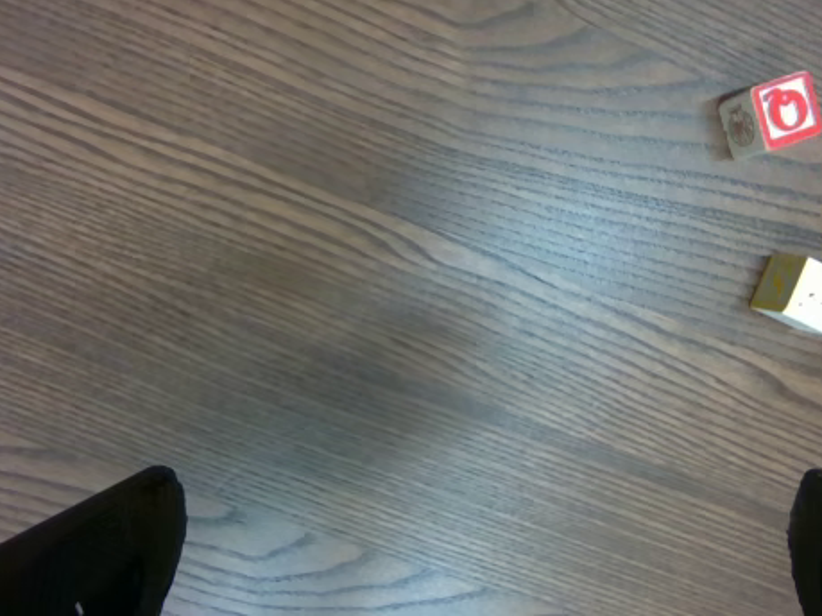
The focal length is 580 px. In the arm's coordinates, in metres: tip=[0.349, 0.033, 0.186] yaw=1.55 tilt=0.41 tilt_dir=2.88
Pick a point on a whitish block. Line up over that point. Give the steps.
Whitish block: pixel (804, 292)
Going straight down, the gripper lands at: (433, 342)
Gap right in the image ≈ 0.172 m
Gap up in the image ≈ 0.027 m
Image right, in the arm's axes = (cos(yaw), sin(yaw)) = (cos(1.55), sin(1.55)) = (0.021, 1.000)
Image up, in the arm's axes = (-sin(yaw), cos(yaw)) = (-1.000, 0.021)
Move = gap right * image right + gap up * image up = 0.172 * (0.021, 1.000) + 0.027 * (-1.000, 0.021) = (-0.023, 0.173) m
Goal = tip + move = (0.349, 0.033) + (-0.023, 0.173) = (0.326, 0.206) m
Length of the move = sqrt((-0.023)^2 + 0.173^2) = 0.175 m
Lined up to begin with (within 0.02 m)? 0.175 >= 0.02, so no
